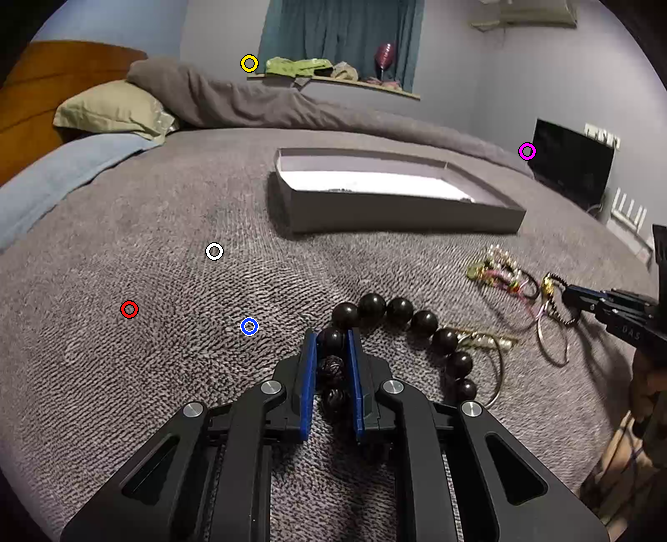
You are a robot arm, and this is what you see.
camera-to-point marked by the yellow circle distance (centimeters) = 153.9
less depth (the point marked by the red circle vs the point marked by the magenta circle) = point marked by the red circle
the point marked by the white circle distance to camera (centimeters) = 15.7
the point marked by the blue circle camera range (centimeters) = 11.4
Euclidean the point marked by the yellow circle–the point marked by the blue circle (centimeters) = 241.5
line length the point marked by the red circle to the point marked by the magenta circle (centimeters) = 243.3
